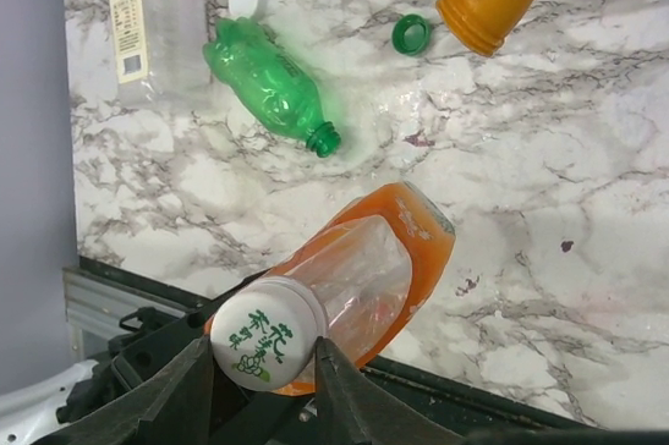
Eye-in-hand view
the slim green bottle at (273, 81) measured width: 6.0 cm
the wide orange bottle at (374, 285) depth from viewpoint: 17.3 cm
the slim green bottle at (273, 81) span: 16.1 cm
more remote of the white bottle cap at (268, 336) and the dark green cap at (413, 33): the dark green cap
